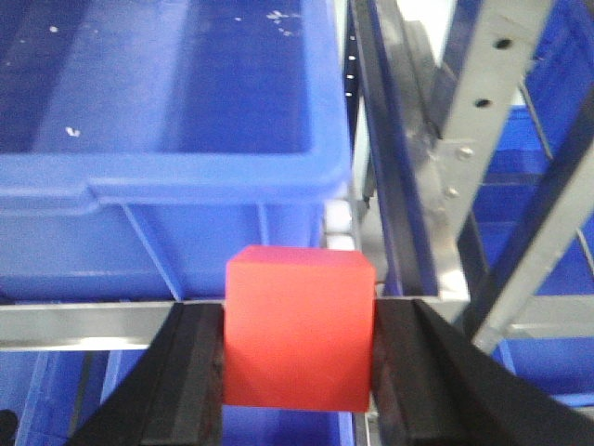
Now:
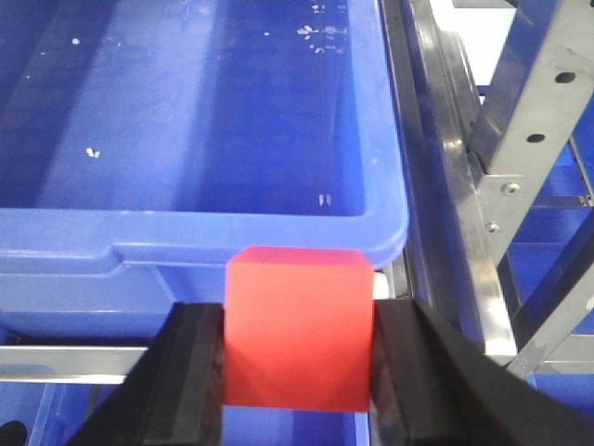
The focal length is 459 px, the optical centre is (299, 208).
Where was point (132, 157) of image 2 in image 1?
[110, 135]
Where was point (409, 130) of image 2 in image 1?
[375, 106]
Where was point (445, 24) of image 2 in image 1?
[407, 7]
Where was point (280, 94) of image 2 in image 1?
[252, 74]
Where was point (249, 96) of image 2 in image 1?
[222, 77]
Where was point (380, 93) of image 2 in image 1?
[328, 53]
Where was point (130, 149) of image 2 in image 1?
[108, 128]
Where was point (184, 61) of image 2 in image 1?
[159, 46]
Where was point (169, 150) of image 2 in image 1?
[146, 128]
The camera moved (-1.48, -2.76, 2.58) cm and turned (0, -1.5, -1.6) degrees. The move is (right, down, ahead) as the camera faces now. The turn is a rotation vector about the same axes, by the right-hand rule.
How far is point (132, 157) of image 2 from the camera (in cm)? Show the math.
Same point in image 1: (110, 135)
Lens distortion: small
Without the rotation = (110, 135) rotated by (0, 1.5, 1.6) degrees = (126, 131)
Parallax in y = 131 - 157 = -26 px
Pixels from centre = 131 - 208 = -77 px
Depth = (focal length * move down - pixels from centre * move ahead) / parallax = (459 * (-2.76) - (-77) * 2.58) / (-26) = (-1266.84 - (-198.66)) / (-26) = -1068.18 / (-26) = 41.1 cm
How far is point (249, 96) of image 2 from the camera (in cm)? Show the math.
Same point in image 1: (222, 77)
Lens distortion: small
Without the rotation = (222, 77) rotated by (0, 1.5, 1.6) degrees = (238, 76)
Parallax in y = 76 - 96 = -20 px
Pixels from centre = 76 - 208 = -132 px
Depth = (focal length * move down - pixels from centre * move ahead) / parallax = (459 * (-2.76) - (-132) * 2.58) / (-20) = (-1266.84 - (-340.56)) / (-20) = -926.28 / (-20) = 46.3 cm
